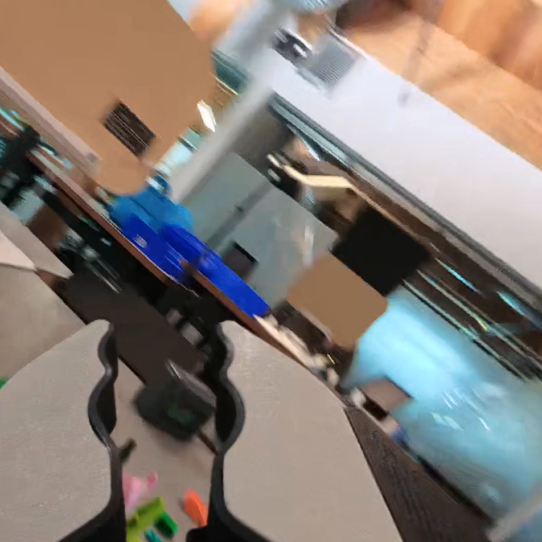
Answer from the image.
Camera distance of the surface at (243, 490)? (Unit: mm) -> 71 millimetres.
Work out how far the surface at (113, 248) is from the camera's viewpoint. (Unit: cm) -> 197.1 centimetres.
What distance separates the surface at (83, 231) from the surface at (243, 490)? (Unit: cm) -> 213.9 centimetres.
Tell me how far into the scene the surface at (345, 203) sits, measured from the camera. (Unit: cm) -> 447.1 centimetres.
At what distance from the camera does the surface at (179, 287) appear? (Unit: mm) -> 1883 millimetres.
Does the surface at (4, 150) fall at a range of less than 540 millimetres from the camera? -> Nope.
